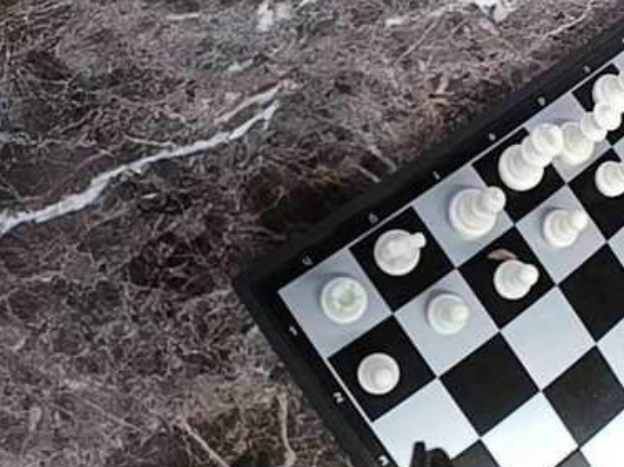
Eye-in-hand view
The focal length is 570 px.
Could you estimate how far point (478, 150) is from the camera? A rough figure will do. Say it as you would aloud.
Nine inches

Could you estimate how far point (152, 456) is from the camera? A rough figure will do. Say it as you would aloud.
Nine inches

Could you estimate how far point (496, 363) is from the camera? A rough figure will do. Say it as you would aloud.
Nine inches

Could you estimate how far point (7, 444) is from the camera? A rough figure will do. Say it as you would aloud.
Nine inches

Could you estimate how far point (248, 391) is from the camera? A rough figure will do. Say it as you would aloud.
Nine inches

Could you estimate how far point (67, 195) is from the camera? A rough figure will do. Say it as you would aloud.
Ten inches

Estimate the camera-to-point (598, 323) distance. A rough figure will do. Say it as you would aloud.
Nine inches

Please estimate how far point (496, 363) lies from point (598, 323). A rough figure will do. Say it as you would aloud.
Two inches

